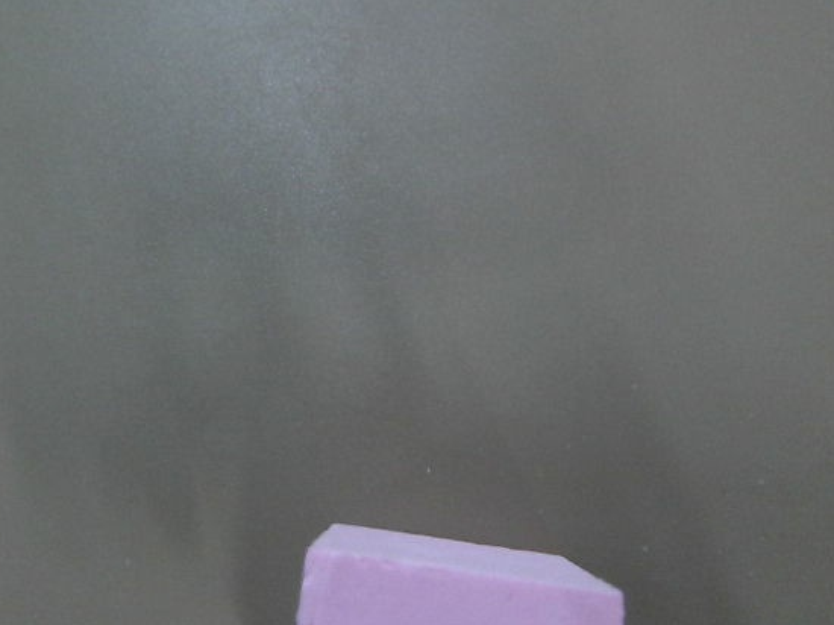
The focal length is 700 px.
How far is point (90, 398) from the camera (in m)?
0.212
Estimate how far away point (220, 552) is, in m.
0.200
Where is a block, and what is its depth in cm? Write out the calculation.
Location: (463, 601)
Edge pixels: (300, 588), (614, 588)
Span in pixels = 614 − 300 = 314 px
True span ≈ 6.2 cm
Depth = focal length × true span ÷ span in pixels = 700 × 6.2 ÷ 314 = 13.8 cm
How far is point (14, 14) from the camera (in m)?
0.245
